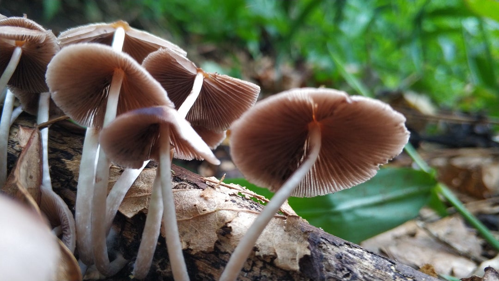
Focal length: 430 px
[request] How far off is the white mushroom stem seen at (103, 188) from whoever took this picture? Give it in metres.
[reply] 0.113 m
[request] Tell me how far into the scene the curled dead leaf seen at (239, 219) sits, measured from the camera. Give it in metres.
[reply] 0.125 m
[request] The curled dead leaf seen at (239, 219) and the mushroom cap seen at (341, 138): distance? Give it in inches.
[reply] 1.5 in
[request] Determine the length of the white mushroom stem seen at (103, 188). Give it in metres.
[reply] 0.054 m
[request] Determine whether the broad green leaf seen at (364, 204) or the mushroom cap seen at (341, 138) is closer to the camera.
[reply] the mushroom cap
